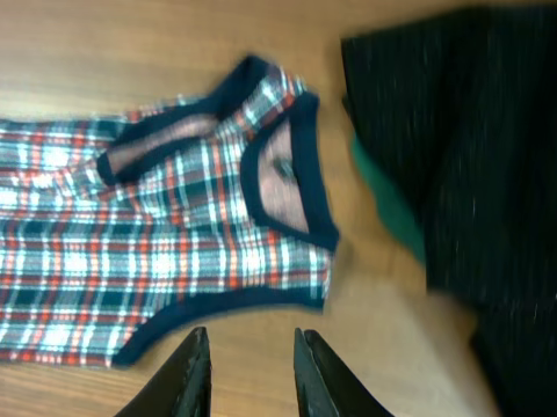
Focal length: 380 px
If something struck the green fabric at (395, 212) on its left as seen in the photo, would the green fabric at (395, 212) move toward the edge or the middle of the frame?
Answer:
the edge
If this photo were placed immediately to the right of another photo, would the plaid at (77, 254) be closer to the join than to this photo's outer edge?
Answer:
yes
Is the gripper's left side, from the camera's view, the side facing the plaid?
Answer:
yes
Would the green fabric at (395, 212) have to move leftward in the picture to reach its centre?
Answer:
yes
